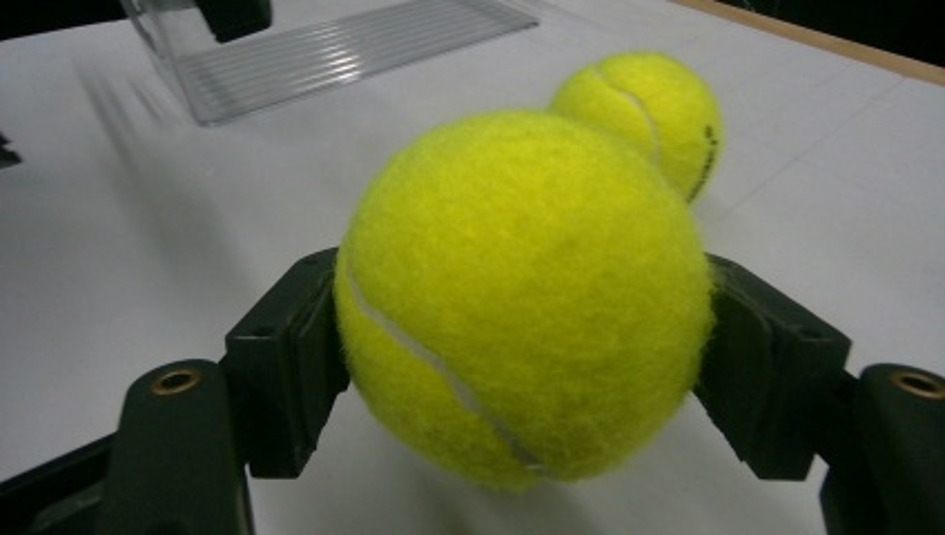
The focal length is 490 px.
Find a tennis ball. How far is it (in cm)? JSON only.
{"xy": [522, 284], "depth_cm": 6.2}
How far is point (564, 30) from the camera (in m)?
0.350
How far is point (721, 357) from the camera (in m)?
0.084
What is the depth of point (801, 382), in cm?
6.9
